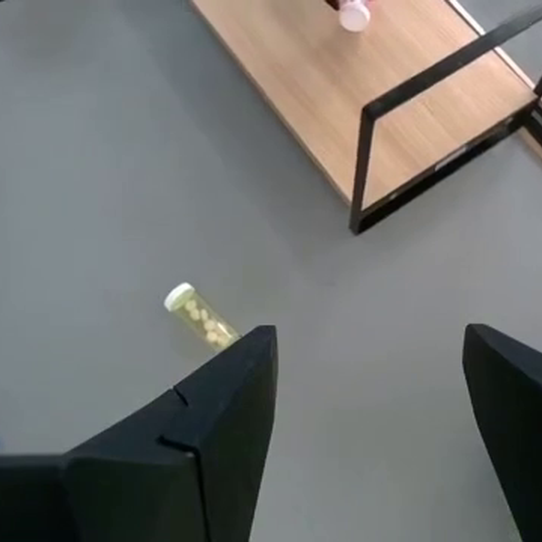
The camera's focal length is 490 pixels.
### From the wrist camera view, how far is the yellowish bottle at (185, 303) from the fingertips? Use cm. Answer in JSON.
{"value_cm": 31.9}

